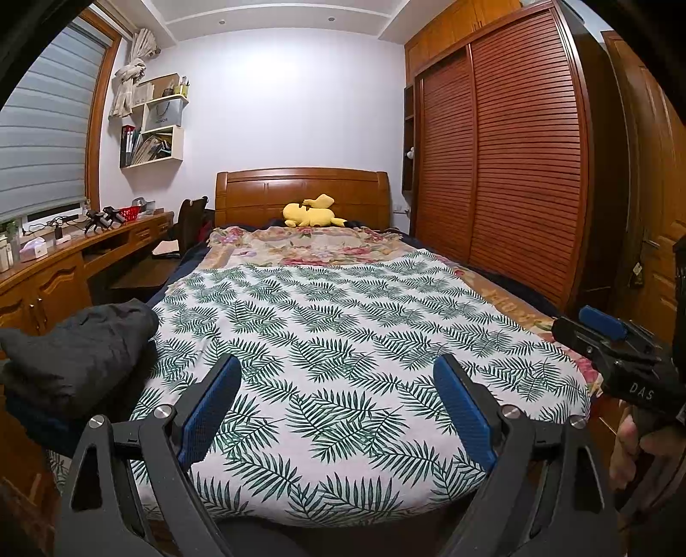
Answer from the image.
what is distance of the spot at pixel (150,170) to the camera
Answer:
1.63m
What distance is the spot at pixel (455,196) from the camera at?
Answer:
1.32m
Say how far the spot at pixel (329,220) is from the spot at pixel (488,131).
Answer:
1.23m
How far back from the lens is the spot at pixel (244,217)?
Answer:
1.89m
Tell me the distance from the camera to the spot at pixel (306,140).
Answer:
1.86m
